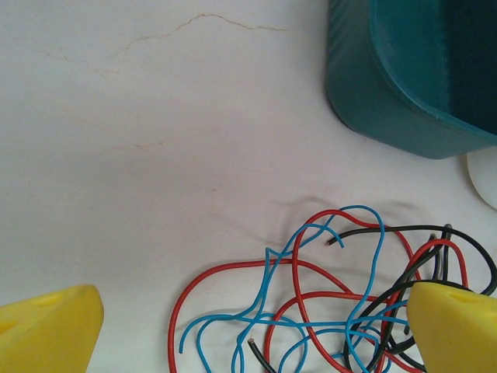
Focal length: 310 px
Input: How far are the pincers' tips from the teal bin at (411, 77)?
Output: Roughly 28.1 centimeters.
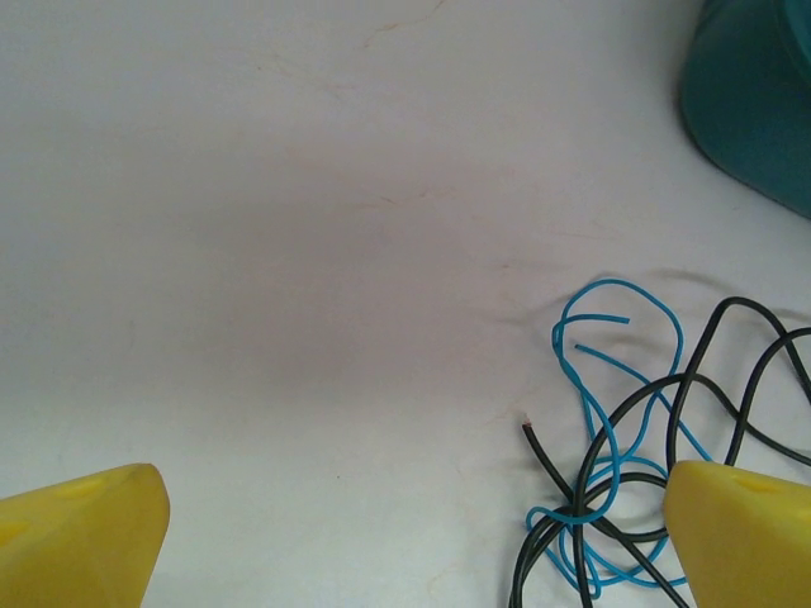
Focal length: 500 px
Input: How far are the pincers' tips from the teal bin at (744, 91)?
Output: Roughly 19.1 centimeters.
